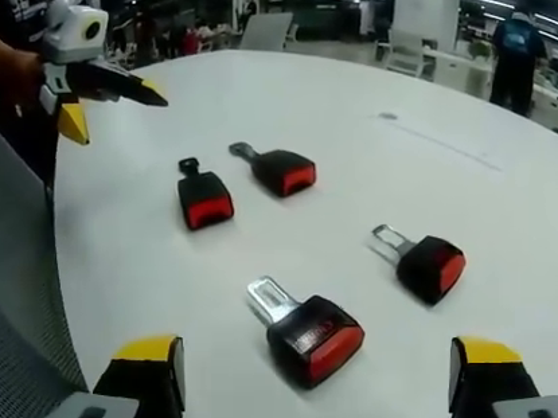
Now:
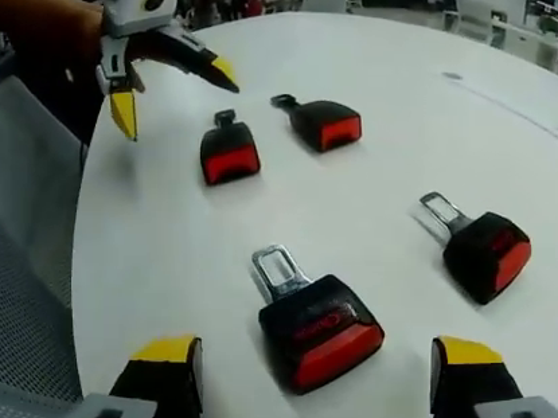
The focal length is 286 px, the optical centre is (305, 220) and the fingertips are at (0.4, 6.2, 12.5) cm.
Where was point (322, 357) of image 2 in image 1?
[324, 354]
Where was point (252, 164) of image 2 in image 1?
[227, 210]
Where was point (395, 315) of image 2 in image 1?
[367, 320]
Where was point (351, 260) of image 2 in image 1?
[325, 283]
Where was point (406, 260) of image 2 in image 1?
[367, 279]
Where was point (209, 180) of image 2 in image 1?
[190, 226]
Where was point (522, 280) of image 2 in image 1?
[462, 284]
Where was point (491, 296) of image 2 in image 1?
[438, 298]
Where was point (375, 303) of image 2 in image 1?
[350, 313]
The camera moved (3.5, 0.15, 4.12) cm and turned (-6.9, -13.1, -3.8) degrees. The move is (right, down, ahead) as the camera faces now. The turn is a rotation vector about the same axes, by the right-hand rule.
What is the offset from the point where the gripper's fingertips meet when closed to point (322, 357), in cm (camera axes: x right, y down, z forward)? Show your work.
In image 1: (324, 354)
Lens distortion: large, but it has little effect on this depth
Corrected for the turn = (324, 354) rotated by (6.9, 13.1, 3.8) degrees = (381, 321)
Parallax in x = 381 - 322 = 59 px
Pixels from centre = 381 - 305 = 76 px
Depth = (focal length · move right - pixels from centre · move ahead) / parallax = (286 · 3.5 - 76 · 4.12) / 59 = (1001 - 313.12) / 59 = 687.88 / 59 = 11.7 cm
Right of the camera ≈ 0.7 cm
Down from the camera ≈ 6.2 cm
Offset = (right, down, depth) - fingertips = (0.7, 6.2, 11.7) - (0.4, 6.2, 12.5) = (0.3, 0.0, -0.8) cm
If I closed now, would that point be between the fingertips? yes
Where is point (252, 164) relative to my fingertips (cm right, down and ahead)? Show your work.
In image 1: (227, 210)
Lens distortion: small
Corrected for the turn = (227, 210) rotated by (6.9, 13.1, 3.8) degrees = (296, 173)
Parallax in x = 296 - 252 = 44 px
Pixels from centre = 296 - 305 = -9 px
Depth = (focal length · move right - pixels from centre · move ahead) / parallax = (286 · 3.5 - (-9) · 4.12) / 44 = (1001 - (-37.08)) / 44 = 1038.08 / 44 = 23.6 cm
Right of the camera = (x - centre x) · depth / focal length = (252 - 305) · 23.6 / 286 = -4.4 cm
Down from the camera = (y - centre y) · depth / focal length = (164 - 220) · 23.6 / 286 = -4.6 cm
Offset = (right, down, depth) - fingertips = (-4.4, -4.6, 23.6) - (0.4, 6.2, 12.5) = (-4.8, -10.8, 11.1) cm
If I closed now, would that point be between the fingertips? no
